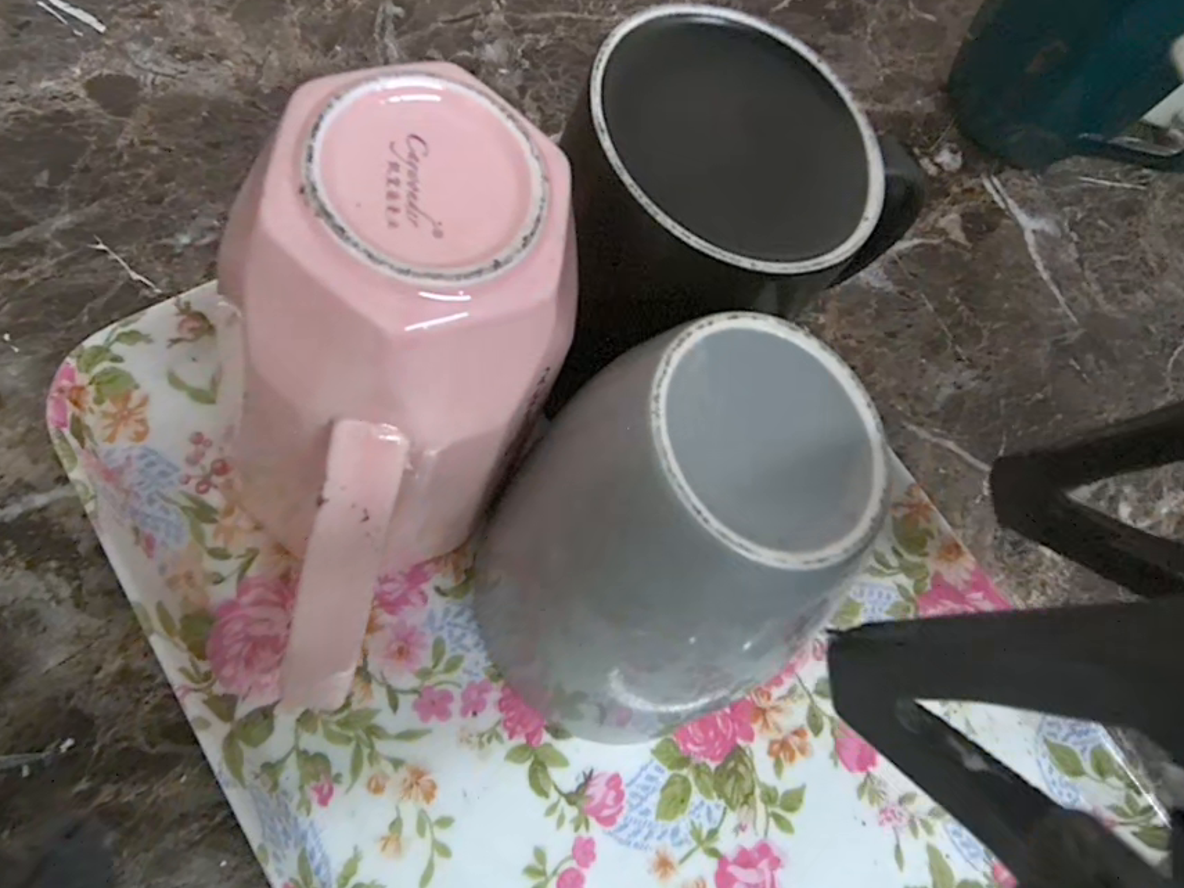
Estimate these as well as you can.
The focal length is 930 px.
(1) If the pink mug at (x=393, y=244) were pulled directly toward the black mug at (x=744, y=191), would it move to the right or left in the image?
Solution: right
(2) If you slide a card upward over the picture from the bottom, which of the black mug at (x=744, y=191) or the grey mug at (x=688, y=516) disappears sooner?
Solution: the grey mug
(3) To get the pink mug at (x=393, y=244) sliding away from the black mug at (x=744, y=191), which side of it do I hit, left or right, camera view?
Solution: right
